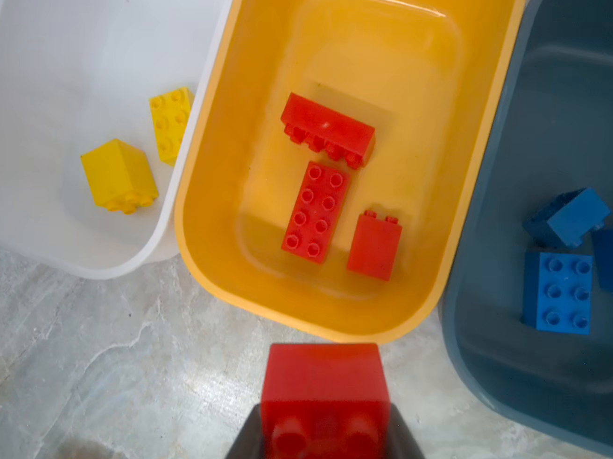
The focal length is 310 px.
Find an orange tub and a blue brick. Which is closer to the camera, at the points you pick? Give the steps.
Orange tub: pixel (386, 40), depth ≈ 24.1 cm
Blue brick: pixel (576, 212), depth ≈ 19.2 cm
Depths: 19.2 < 24.1
Closer: blue brick
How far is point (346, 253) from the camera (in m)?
0.239
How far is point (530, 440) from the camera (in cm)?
22.2
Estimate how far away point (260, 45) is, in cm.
22.2
